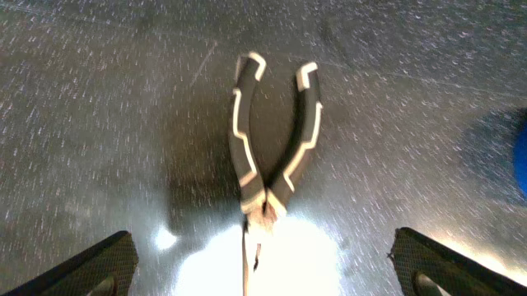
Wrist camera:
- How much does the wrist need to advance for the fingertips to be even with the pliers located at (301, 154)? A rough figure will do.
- About 8 centimeters.
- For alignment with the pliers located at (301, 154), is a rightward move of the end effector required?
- yes
